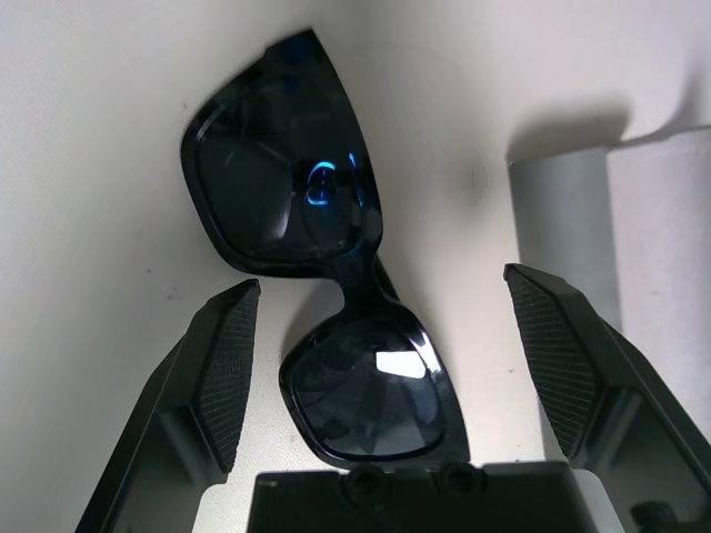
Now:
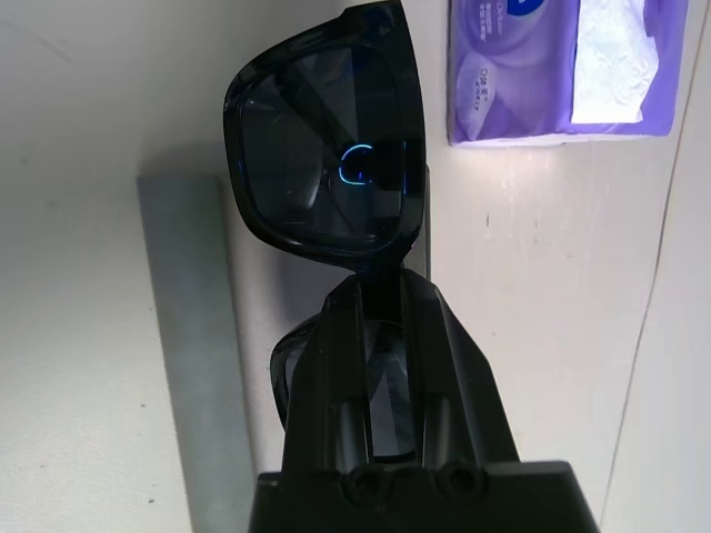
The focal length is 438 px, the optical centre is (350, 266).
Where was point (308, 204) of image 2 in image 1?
moved
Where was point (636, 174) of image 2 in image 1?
out of view
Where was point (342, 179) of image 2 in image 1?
moved
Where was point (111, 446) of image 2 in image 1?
[490, 433]
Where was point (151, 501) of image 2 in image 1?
hidden
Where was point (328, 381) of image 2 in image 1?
on the gripper
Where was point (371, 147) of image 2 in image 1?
moved
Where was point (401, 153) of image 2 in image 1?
moved
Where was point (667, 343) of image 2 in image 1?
out of view
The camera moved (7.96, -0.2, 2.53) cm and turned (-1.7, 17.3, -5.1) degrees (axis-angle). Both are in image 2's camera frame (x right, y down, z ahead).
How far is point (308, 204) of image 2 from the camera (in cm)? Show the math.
Same point in image 1: it moved, so can't triangulate
Depth by eye ≈ 11.6 cm
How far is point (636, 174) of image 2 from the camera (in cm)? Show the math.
Same point in image 1: out of view, so can't triangulate
Depth by eye ≈ 28.5 cm
